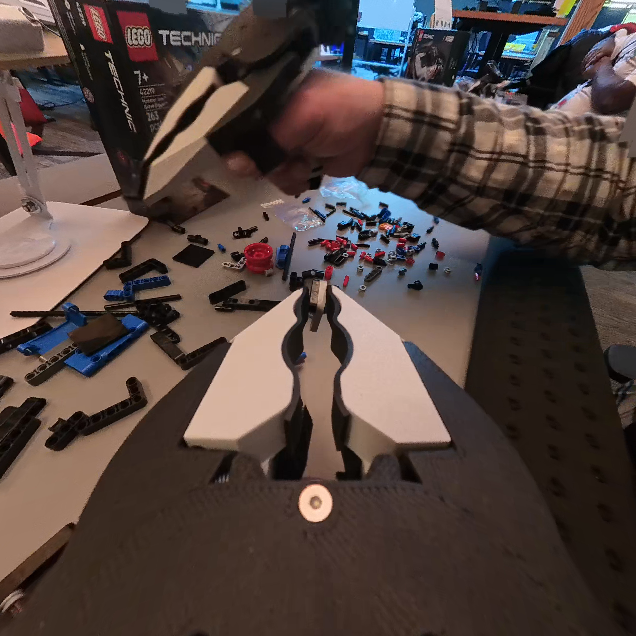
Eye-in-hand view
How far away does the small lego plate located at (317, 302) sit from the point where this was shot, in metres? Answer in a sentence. The small lego plate located at (317, 302) is at a depth of 0.133 metres.
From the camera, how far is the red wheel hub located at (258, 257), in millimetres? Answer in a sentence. In camera coordinates, the red wheel hub located at (258, 257) has a depth of 290 millimetres.
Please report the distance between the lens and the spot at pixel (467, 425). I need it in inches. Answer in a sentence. Relative to the camera, the spot at pixel (467, 425) sits at a depth of 2.6 inches.
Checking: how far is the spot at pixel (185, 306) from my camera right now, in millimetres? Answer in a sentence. From the lens, the spot at pixel (185, 306) is about 253 millimetres away.
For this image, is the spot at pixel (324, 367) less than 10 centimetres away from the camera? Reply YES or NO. NO
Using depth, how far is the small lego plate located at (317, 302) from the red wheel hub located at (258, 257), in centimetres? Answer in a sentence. Taking depth into account, the small lego plate located at (317, 302) and the red wheel hub located at (258, 257) are 17.9 centimetres apart.
